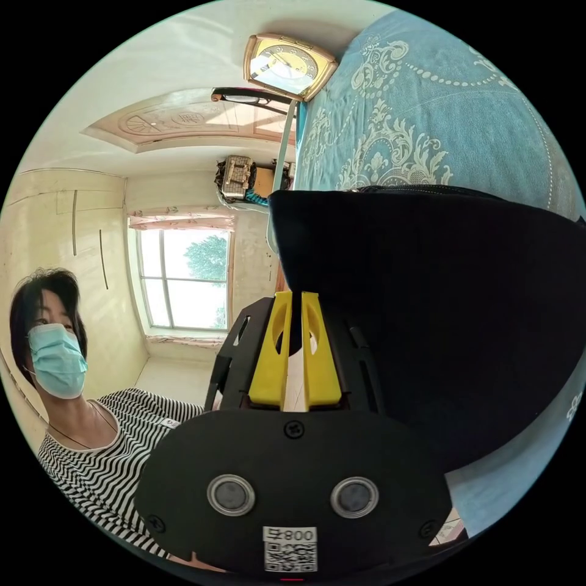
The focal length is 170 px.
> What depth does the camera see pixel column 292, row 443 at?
0.041 m
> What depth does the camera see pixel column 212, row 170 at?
2.308 m
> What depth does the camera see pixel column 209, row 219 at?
2.804 m
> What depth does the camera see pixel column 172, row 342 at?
3.599 m
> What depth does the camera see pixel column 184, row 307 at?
3.642 m
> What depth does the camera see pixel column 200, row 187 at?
2.483 m
